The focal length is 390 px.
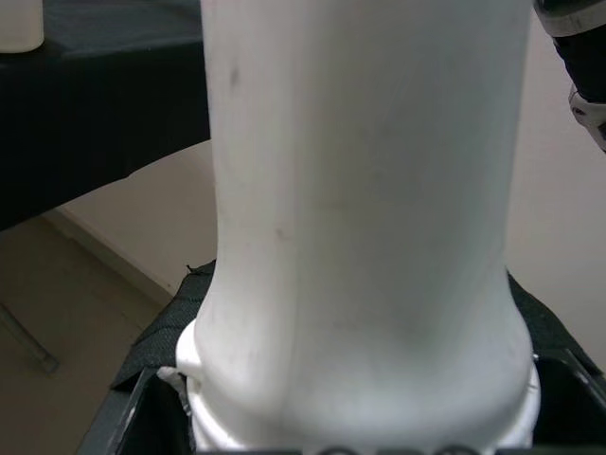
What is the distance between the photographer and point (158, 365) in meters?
0.063

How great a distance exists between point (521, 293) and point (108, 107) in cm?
28.1

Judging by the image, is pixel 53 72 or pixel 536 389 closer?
pixel 536 389

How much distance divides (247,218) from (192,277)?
0.111 feet

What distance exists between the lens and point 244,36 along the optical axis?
0.053 m

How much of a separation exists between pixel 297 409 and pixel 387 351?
16 millimetres

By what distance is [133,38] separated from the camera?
26.8cm

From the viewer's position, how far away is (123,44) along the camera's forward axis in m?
0.261

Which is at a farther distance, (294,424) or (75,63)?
(75,63)

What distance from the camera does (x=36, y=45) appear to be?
222mm

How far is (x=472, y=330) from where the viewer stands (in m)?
0.061

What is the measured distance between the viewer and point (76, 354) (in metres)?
0.794

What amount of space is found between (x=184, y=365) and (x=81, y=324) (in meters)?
0.922

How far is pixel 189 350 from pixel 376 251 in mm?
35

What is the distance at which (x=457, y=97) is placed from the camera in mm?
51

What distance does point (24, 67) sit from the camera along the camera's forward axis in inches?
8.35

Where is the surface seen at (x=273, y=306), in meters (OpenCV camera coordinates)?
(-0.005, 0.013, 0.060)

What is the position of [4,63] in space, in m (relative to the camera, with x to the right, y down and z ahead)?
(-0.163, -0.088, 0.206)

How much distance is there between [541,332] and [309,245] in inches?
1.80

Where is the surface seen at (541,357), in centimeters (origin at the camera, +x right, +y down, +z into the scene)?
(4.0, 2.2, 6.4)

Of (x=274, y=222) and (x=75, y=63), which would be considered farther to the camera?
(x=75, y=63)
